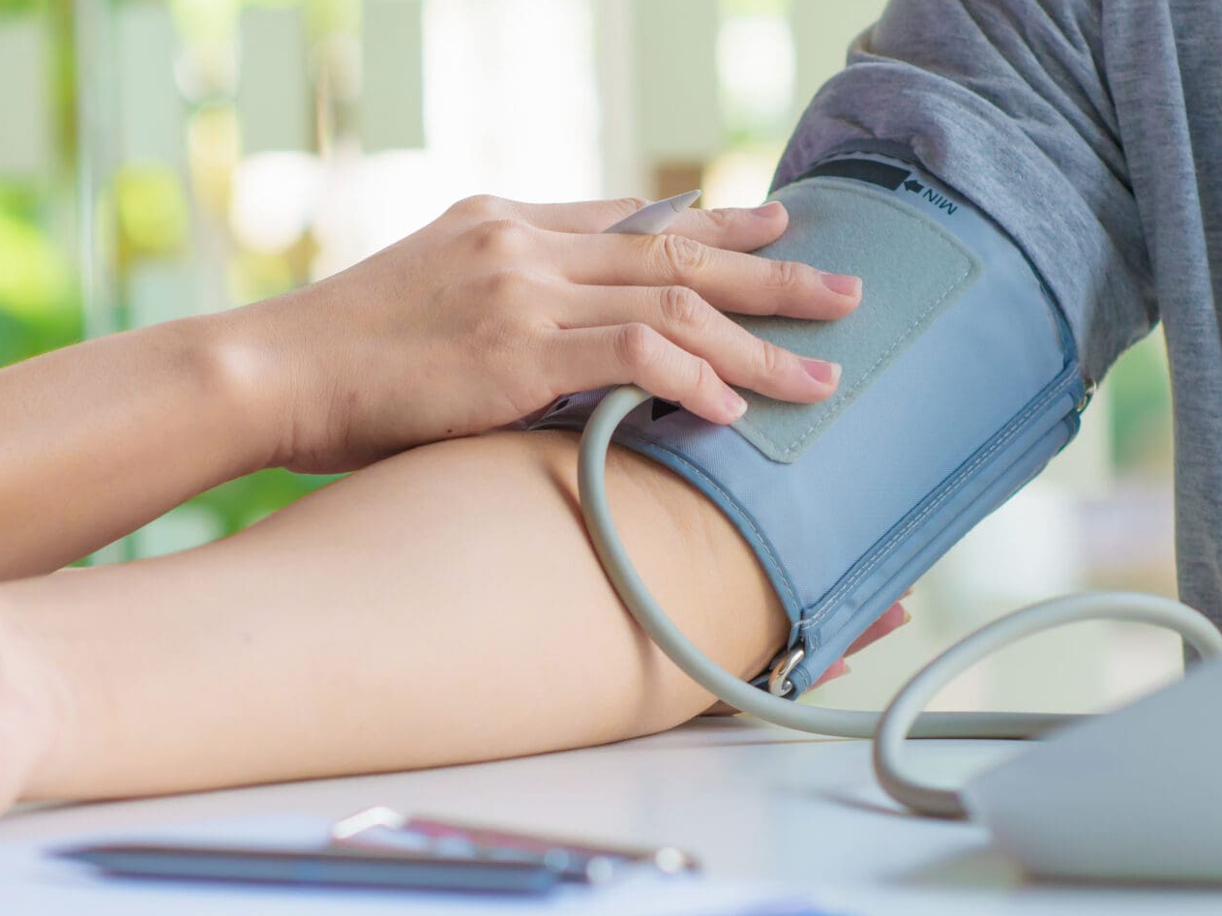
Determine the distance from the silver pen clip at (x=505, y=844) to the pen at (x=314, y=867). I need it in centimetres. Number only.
4.5
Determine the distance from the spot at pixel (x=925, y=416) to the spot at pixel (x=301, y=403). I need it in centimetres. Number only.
21.8
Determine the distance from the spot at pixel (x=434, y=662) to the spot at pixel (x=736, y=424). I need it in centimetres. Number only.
16.6
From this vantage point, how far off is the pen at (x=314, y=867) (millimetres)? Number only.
737
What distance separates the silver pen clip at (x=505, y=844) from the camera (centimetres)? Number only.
74.4
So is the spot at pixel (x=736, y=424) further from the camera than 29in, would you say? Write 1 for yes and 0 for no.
1
